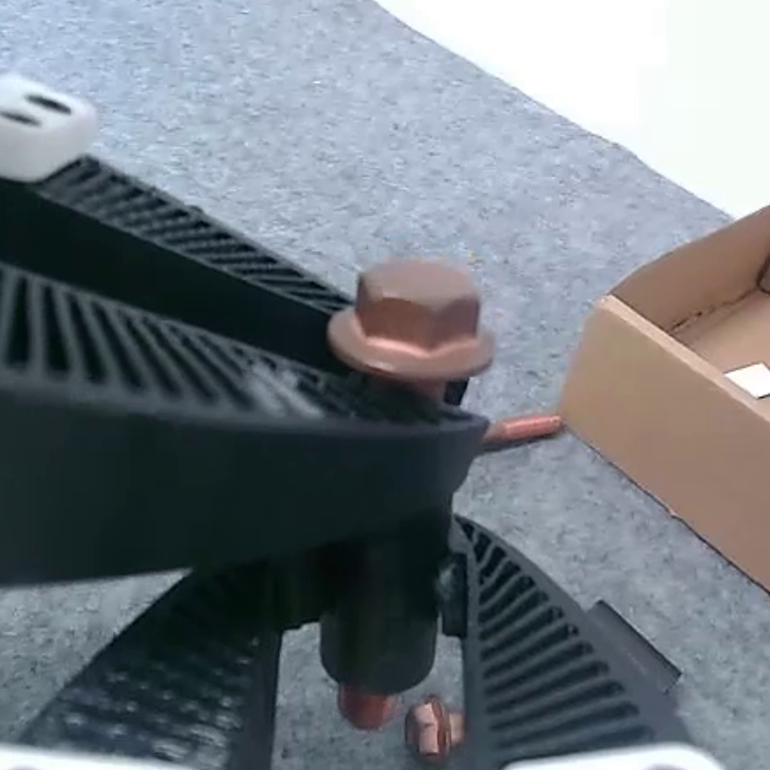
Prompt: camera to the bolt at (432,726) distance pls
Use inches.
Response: 9.2 inches

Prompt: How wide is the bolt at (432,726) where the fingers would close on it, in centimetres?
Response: 1.7 centimetres

